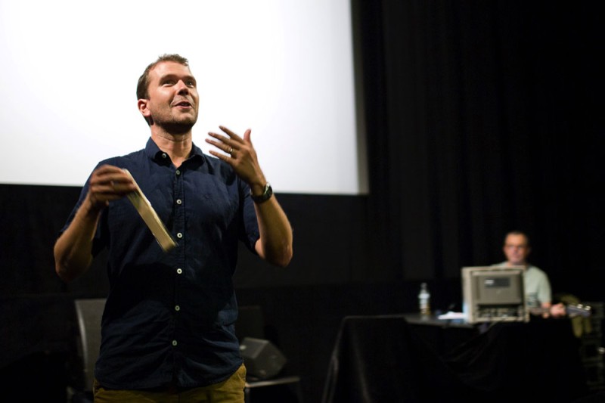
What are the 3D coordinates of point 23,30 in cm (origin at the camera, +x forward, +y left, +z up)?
(352, 153, 94)

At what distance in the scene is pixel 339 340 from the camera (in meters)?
3.04

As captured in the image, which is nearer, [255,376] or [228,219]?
[228,219]

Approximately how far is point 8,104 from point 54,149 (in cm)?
33

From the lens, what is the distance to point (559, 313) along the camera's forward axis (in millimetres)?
4078

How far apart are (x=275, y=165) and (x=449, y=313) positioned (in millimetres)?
1638

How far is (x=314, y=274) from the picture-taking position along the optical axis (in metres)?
4.66

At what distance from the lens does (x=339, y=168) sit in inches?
188

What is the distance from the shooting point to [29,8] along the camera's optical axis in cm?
356

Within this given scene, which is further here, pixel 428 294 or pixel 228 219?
pixel 428 294

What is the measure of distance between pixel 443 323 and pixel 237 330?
4.29ft

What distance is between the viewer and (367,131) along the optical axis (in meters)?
5.01

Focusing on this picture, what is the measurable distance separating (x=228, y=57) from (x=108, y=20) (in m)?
0.79

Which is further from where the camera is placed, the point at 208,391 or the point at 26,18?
the point at 26,18

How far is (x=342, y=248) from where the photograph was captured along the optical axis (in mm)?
4805

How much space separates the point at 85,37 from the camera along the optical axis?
370 centimetres

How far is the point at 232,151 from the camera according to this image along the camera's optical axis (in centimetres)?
143

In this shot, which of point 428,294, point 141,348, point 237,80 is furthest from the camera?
point 428,294

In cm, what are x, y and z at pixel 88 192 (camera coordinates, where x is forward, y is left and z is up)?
(141, 47, 2)

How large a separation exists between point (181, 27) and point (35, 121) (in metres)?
1.07

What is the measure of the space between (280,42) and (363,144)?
1.03m

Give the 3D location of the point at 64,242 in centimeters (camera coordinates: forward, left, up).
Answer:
(144, 53, -9)

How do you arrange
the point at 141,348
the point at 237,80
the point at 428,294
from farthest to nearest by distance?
1. the point at 428,294
2. the point at 237,80
3. the point at 141,348
